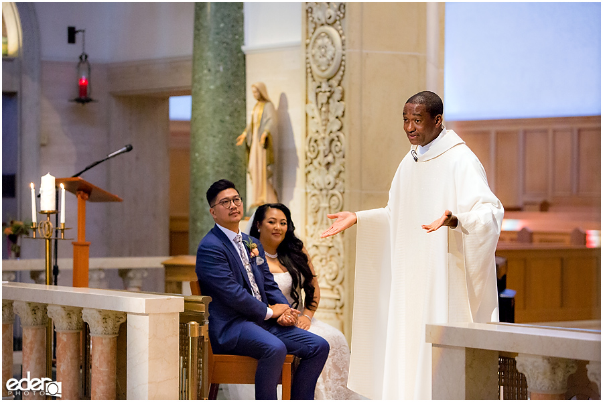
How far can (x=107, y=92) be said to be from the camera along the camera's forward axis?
769 inches

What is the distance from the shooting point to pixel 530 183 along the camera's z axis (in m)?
26.2

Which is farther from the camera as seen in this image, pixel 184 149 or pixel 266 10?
pixel 184 149

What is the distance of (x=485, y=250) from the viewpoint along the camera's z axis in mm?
6625

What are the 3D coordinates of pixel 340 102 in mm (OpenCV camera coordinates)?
(336, -863, 13023)

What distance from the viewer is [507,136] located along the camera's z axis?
85.3ft

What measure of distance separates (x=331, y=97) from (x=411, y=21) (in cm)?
97

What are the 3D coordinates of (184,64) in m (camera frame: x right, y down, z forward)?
(-1.47, -1.71, 18.73)

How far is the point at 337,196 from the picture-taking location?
42.9 feet

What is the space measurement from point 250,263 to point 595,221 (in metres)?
15.2

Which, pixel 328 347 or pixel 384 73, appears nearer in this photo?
pixel 328 347

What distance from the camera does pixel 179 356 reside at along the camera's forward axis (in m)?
7.36

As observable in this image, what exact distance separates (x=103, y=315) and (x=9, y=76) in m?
12.0

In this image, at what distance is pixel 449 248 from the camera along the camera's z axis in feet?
22.3

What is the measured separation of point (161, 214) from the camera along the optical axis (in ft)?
66.1

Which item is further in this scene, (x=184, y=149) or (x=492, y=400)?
(x=184, y=149)

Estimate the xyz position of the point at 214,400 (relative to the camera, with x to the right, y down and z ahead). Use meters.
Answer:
(-0.49, 1.12, 8.34)

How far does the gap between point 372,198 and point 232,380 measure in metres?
5.16

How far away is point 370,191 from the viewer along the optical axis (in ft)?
42.8

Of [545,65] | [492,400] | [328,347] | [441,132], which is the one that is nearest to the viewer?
[492,400]

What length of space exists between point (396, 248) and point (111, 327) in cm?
143

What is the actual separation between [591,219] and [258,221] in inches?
567

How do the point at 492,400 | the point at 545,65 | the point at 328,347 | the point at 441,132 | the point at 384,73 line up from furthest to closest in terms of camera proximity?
1. the point at 545,65
2. the point at 384,73
3. the point at 328,347
4. the point at 441,132
5. the point at 492,400
